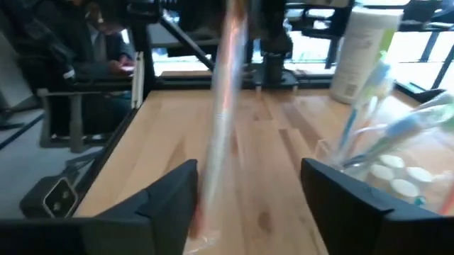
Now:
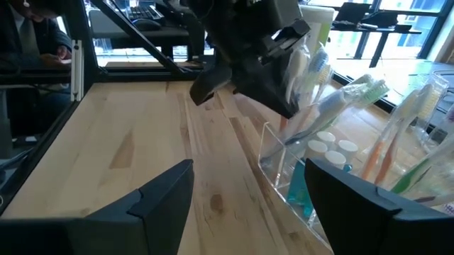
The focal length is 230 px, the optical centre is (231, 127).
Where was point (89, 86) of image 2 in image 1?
[147, 94]
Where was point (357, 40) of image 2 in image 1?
[424, 41]
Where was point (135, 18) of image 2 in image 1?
hidden
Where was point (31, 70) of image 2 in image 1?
[101, 79]
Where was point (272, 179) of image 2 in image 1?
hidden
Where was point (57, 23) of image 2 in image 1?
[122, 36]
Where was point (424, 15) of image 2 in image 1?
out of view
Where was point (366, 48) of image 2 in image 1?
[434, 50]
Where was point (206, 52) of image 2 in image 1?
[254, 61]
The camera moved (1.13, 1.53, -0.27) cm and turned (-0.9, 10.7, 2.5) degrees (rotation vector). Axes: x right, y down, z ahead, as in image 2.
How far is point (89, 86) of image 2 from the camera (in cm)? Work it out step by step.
Match in image 1: (147, 94)
Lens distortion: small
Corrected for the turn = (147, 94) rotated by (0.9, -10.7, -2.5) degrees = (92, 92)
Shift in y = 92 - 86 = 6 px, too small to triangulate
Depth ≈ 57.3 cm
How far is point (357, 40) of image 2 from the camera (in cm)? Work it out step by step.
Match in image 1: (424, 41)
Lens distortion: small
Corrected for the turn = (424, 41) rotated by (0.9, -10.7, -2.5) degrees = (358, 41)
Shift in x = 358 - 357 = 1 px, too small to triangulate
Depth ≈ 356.3 cm
